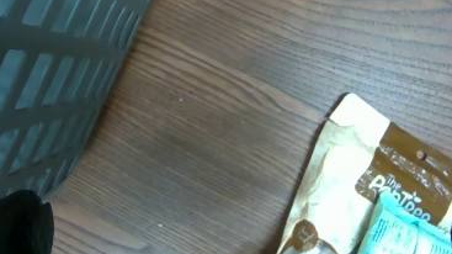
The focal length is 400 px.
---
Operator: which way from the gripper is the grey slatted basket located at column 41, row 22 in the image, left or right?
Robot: left
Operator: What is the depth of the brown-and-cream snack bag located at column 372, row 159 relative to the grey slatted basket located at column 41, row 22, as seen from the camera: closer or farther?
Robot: farther
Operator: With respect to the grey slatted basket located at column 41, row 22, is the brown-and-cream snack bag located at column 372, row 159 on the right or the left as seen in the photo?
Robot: right
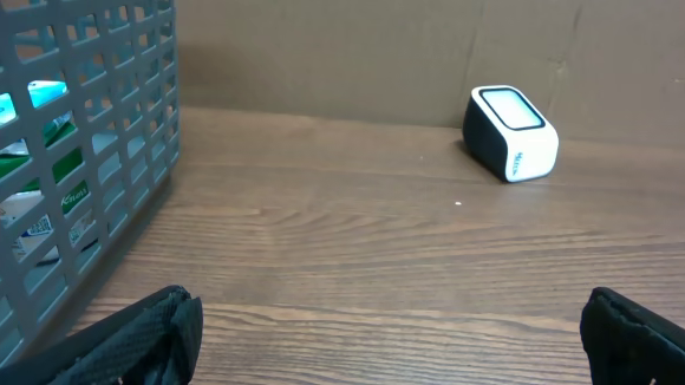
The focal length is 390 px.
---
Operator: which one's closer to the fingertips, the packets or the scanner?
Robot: the packets
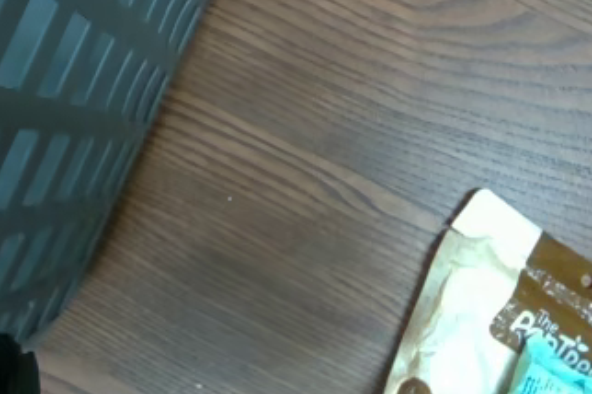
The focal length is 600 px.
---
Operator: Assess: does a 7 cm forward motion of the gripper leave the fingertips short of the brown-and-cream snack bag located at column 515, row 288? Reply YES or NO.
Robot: YES
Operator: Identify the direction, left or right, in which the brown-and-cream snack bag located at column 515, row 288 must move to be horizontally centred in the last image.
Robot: left
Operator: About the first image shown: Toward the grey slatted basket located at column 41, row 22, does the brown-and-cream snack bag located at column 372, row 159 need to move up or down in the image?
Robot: up
